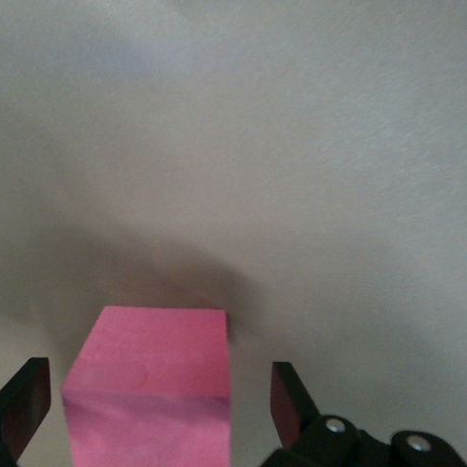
1. For the red block at x=147, y=395, what's the left/right correction for the gripper? Tell me briefly.
Roughly 0.2 centimetres to the left.
